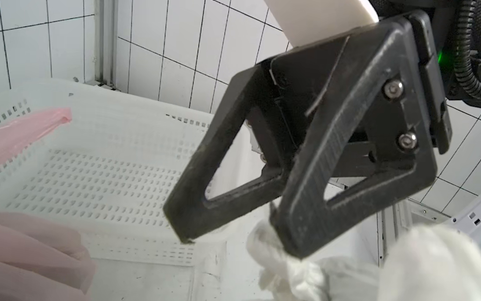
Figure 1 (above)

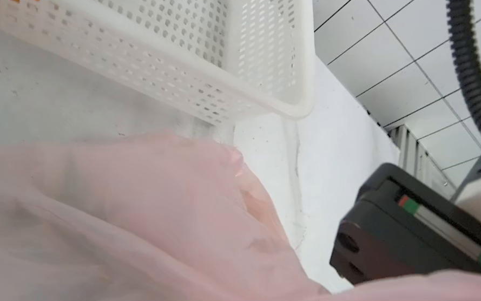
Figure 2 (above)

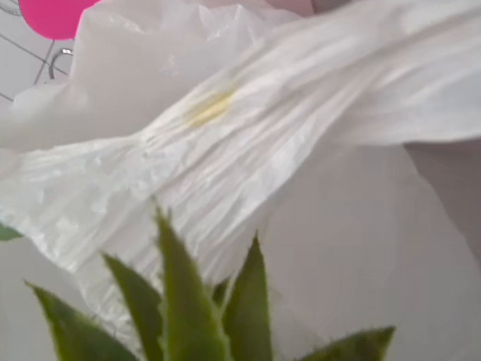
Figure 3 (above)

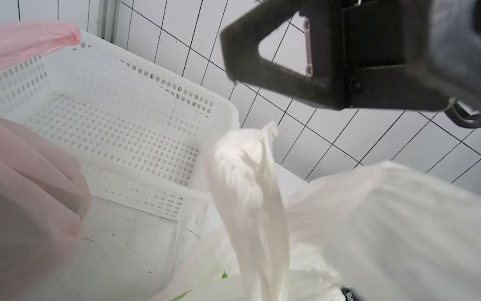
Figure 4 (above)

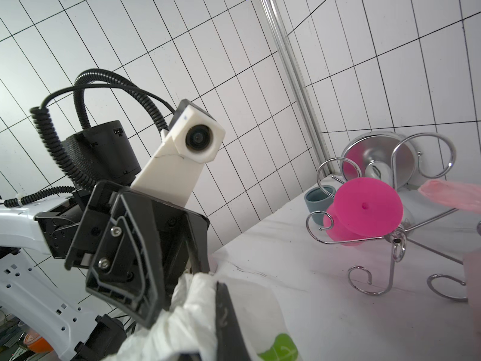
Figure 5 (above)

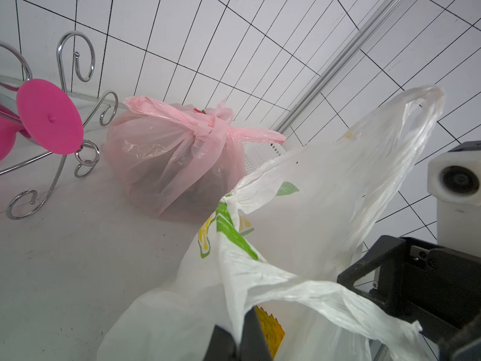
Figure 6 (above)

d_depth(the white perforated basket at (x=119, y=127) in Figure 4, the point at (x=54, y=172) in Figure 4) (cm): 23.9
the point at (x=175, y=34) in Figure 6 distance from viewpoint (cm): 46.6
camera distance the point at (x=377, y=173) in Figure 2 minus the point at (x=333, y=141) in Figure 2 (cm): -38.7
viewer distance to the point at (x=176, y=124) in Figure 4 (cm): 54.2
